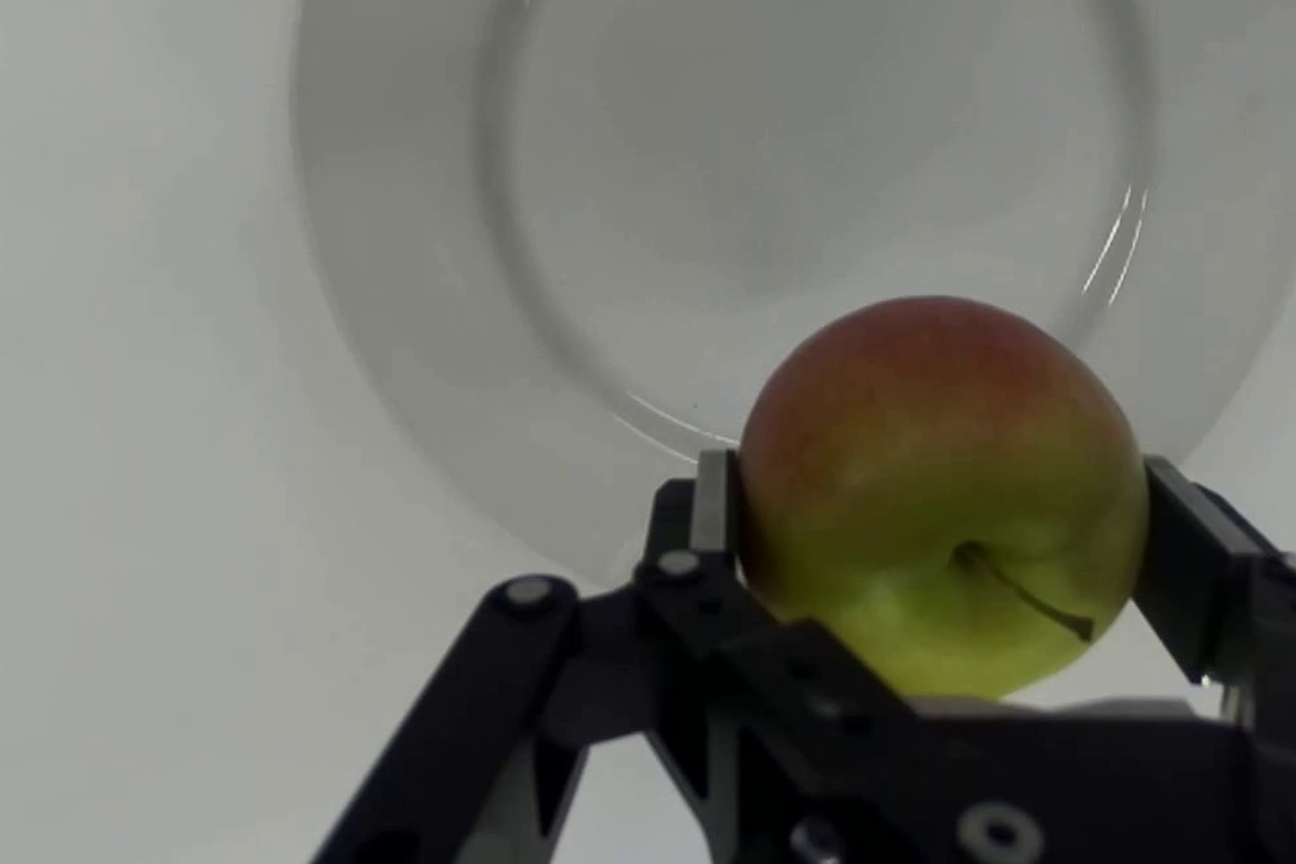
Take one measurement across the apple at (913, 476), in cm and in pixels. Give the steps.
Actual size ≈ 6.8 cm
Edges: (765, 383), (1122, 607)
Apparent size = √((1122 - 765)² + (607 - 383)²) = 421 px
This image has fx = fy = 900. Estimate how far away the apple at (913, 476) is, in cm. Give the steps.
Depth = focal length · actual size / apparent size = 900 · 6.8 / 421 = 14.5 cm
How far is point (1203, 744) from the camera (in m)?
0.09
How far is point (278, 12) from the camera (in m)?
0.23
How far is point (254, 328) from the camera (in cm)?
24.0
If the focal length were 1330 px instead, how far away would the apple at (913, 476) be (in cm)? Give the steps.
Depth = focal length · actual size / apparent size = 1330 · 6.8 / 421 = 21.5 cm
